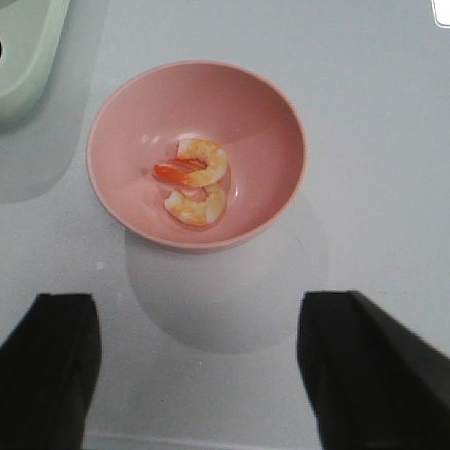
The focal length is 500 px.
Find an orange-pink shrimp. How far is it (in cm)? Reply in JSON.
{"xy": [201, 165], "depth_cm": 34.9}
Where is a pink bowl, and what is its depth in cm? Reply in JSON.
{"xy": [214, 100], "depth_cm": 34.8}
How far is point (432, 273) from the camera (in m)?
0.323
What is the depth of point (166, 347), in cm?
30.8
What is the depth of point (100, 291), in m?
0.325
